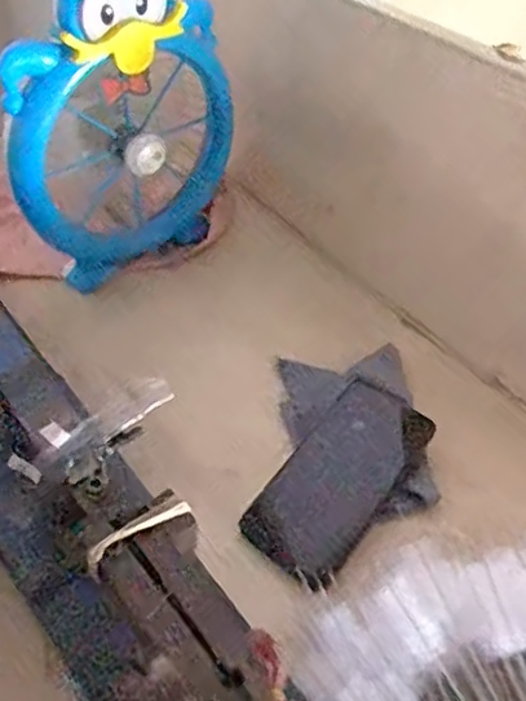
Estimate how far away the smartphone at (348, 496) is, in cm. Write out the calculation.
Opposite edges: (401, 396), (273, 564)
Physical size across the view ≈ 15.9 cm
Size in the image = √((401 - 273)² + (564 - 396)²) = 211 px
Focal length ≈ 720 px
Depth = focal length × physical size / size in the image = 720 × 15.9 / 211 = 54.3 cm
